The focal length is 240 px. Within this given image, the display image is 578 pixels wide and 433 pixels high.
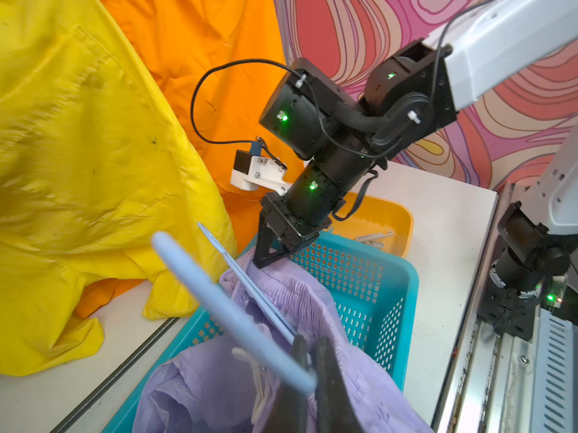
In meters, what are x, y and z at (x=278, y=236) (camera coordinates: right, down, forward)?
(-0.010, 0.021, 0.277)

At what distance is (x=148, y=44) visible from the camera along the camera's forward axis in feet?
0.97

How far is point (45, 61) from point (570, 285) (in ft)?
2.34

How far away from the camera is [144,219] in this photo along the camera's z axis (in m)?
0.35

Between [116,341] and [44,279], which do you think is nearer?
[44,279]

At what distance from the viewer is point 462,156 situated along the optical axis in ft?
2.03

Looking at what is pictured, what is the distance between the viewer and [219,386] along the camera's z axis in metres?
0.29

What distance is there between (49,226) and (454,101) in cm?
43.7

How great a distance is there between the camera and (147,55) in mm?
300

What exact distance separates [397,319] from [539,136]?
536mm

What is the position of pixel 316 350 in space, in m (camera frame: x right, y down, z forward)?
(0.009, 0.040, 0.077)

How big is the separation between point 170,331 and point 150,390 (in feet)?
0.54

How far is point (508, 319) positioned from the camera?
0.35m

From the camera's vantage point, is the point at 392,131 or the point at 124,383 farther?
the point at 124,383

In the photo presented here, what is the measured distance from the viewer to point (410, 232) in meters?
0.43

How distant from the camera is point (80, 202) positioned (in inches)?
10.62

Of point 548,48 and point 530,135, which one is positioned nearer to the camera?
point 548,48
